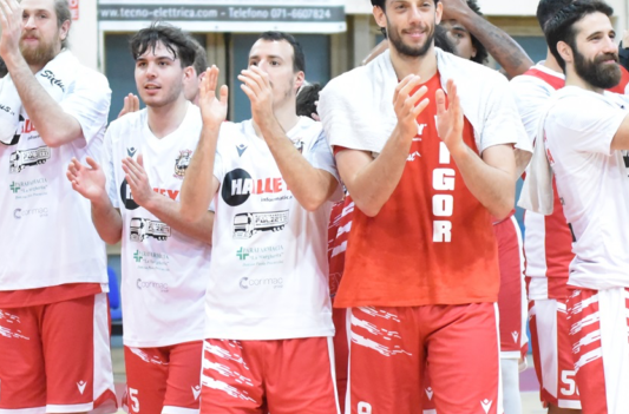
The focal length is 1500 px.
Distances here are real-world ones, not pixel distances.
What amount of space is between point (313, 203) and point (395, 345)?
485 mm

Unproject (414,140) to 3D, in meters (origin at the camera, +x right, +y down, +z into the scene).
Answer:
(0.29, -0.19, 4.37)

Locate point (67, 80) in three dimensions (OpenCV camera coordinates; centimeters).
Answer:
(-87, -44, 534)

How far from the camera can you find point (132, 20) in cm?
1347

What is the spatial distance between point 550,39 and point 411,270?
3.34ft

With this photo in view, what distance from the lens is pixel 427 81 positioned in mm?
4423

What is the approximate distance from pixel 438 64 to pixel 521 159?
1.23 feet

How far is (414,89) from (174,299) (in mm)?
1181

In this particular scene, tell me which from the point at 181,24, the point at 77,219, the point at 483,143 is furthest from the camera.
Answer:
the point at 181,24

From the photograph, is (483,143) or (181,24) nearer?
(483,143)

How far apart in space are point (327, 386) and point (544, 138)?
1.05 metres

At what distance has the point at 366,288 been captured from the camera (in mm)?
4355

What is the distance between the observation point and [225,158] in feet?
15.4

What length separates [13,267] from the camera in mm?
5237

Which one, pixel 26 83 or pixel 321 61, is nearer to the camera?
pixel 26 83

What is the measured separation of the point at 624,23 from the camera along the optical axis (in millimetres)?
14626

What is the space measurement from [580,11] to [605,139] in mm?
474

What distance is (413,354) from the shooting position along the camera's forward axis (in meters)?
4.34

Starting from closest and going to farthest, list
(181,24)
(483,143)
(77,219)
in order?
(483,143), (77,219), (181,24)

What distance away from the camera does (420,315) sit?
4.34m

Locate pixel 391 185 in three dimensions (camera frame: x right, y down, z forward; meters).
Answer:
(0.21, -0.06, 4.19)

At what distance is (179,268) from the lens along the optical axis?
196 inches
